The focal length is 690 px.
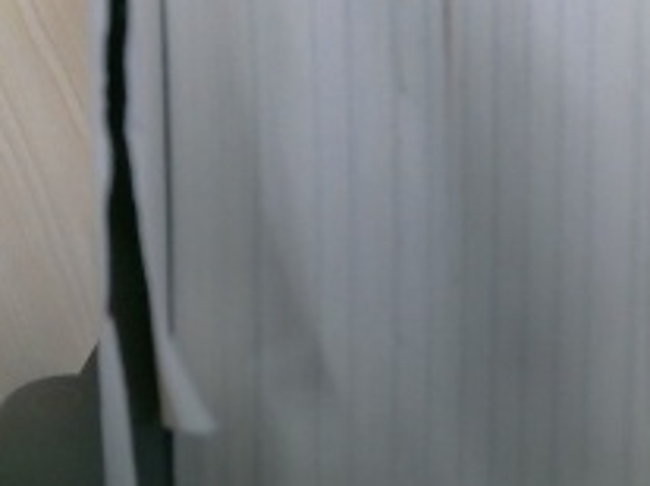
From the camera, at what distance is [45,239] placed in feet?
0.799

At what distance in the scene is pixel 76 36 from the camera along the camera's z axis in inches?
9.56

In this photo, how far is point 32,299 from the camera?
244 millimetres

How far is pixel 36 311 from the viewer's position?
24.4 centimetres

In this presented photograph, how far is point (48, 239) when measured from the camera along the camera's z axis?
244mm

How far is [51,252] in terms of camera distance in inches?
9.60

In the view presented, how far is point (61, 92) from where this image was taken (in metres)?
0.243

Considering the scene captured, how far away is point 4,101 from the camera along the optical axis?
24.2cm
